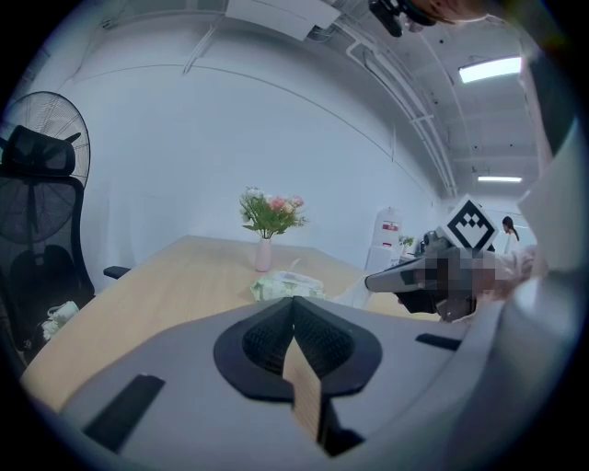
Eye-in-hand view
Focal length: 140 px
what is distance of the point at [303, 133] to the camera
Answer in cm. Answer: Approximately 106.5cm.
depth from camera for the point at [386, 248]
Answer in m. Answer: Approximately 1.445m.
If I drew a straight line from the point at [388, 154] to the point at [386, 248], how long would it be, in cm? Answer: Approximately 140.5cm.
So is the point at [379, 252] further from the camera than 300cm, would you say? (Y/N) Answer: N.
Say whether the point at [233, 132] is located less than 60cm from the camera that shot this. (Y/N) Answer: N.
